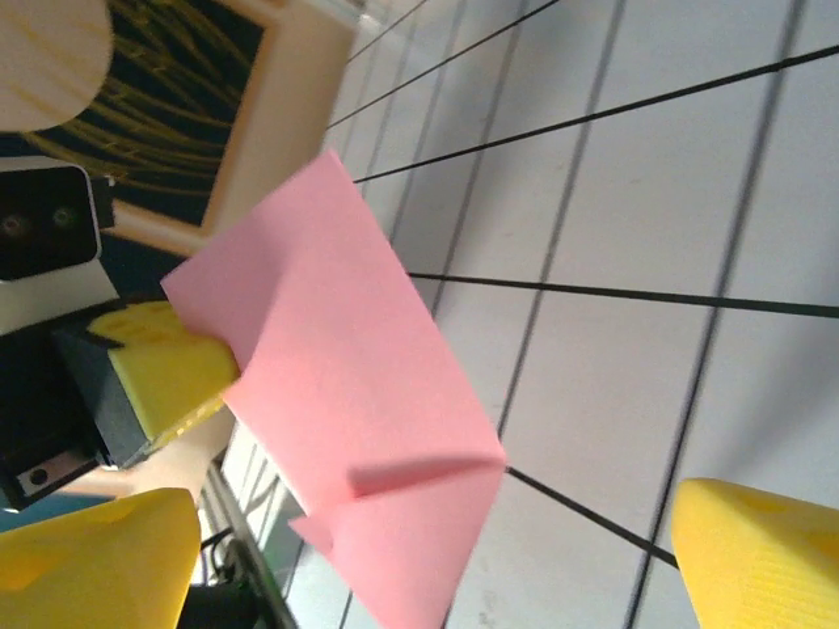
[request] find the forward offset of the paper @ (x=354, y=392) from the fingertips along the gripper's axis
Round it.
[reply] 3 inches
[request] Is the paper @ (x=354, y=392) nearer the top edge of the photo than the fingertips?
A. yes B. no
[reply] A. yes
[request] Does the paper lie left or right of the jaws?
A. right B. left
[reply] B. left
